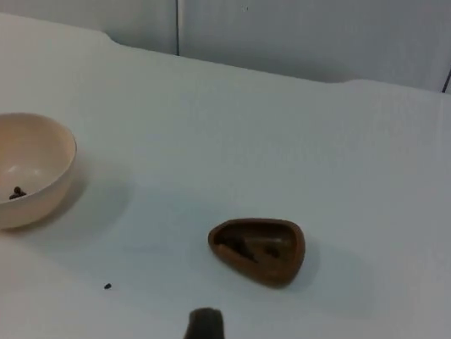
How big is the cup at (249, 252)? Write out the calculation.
True size ≈ 8.8 cm
Edges: (213, 252), (305, 252)
Apparent size = 305 - 213 = 92 px
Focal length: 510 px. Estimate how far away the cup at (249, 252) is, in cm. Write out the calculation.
Depth = focal length * true size / apparent size = 510 * 8.8 / 92 = 48.8 cm
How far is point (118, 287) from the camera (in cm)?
49.6
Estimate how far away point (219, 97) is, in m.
0.72
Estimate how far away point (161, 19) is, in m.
0.80
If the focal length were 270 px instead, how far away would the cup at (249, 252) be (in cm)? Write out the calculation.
Depth = focal length * true size / apparent size = 270 * 8.8 / 92 = 25.8 cm
